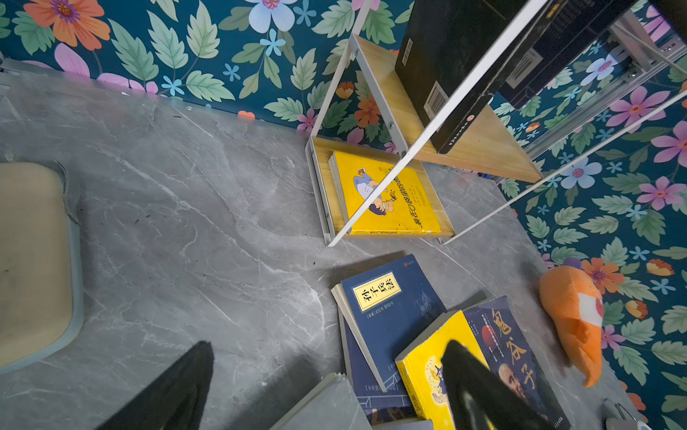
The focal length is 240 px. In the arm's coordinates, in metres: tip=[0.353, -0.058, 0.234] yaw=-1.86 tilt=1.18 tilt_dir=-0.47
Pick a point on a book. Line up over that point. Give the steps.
Book: pixel (390, 303)
Spot straight below the gripper: (241, 399)
Error right in the image ≈ 0.184 m
Error up in the image ≈ 0.108 m
Image right, in the arm's axes = (cos(yaw), sin(yaw)) = (cos(-1.86), sin(-1.86)) = (-0.285, -0.958)
Image up, in the arm's axes = (-sin(yaw), cos(yaw)) = (0.958, -0.285)
Move = error right × image right + error up × image up = 0.184 × (-0.285, -0.958) + 0.108 × (0.958, -0.285) = (0.051, -0.207) m
Goal = tip + move = (0.353, -0.058) + (0.051, -0.207) = (0.404, -0.265) m
Length of the move = √(0.051² + (-0.207)²) = 0.213 m
Already lined up (within 0.02 m)? 0.213 ≥ 0.02, so no
